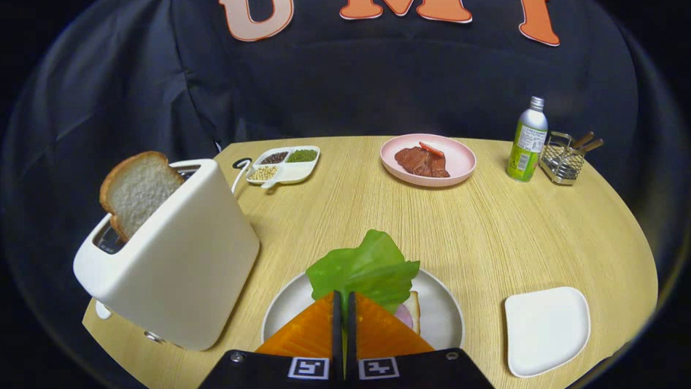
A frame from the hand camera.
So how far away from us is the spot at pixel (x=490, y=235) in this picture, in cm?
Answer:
30.9cm, roughly.
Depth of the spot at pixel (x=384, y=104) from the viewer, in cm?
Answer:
Estimated at 66.6cm.
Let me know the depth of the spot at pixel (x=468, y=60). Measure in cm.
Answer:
Around 49.9cm.
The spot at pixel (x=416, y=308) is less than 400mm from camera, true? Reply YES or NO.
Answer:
YES
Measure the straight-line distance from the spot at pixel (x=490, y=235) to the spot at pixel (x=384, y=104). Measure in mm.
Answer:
It's about 530mm.
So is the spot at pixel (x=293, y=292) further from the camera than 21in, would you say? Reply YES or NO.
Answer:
NO
